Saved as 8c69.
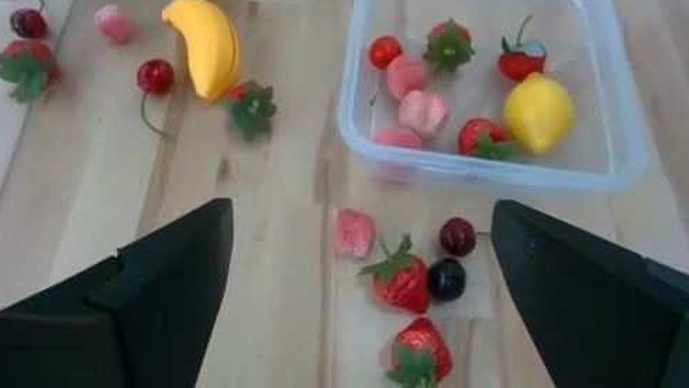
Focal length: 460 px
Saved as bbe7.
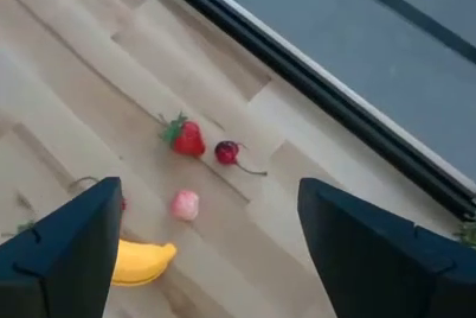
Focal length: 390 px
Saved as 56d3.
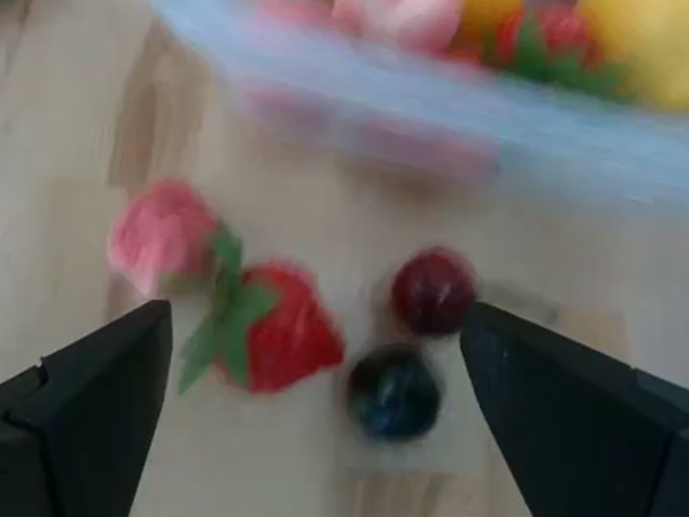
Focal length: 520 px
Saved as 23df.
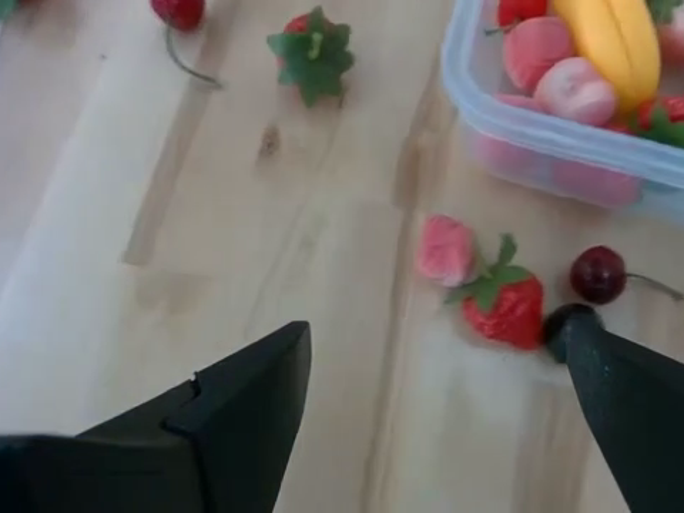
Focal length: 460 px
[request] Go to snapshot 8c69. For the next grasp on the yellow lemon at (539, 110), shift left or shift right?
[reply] right
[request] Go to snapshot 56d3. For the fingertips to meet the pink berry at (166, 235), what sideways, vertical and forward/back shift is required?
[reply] 3.5 centimeters to the left, then 1.2 centimeters up, then 2.0 centimeters forward
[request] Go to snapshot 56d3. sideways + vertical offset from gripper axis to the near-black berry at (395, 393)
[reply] 1.9 centimeters to the right, then 2.1 centimeters down
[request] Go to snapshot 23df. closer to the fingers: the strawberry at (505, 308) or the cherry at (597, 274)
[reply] the strawberry
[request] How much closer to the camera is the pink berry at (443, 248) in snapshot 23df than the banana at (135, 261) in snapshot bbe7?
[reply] 12.9 centimeters
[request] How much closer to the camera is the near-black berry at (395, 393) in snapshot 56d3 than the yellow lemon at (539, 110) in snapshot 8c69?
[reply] 17.0 centimeters
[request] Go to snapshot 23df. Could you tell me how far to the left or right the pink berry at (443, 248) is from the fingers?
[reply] 0.8 centimeters to the right
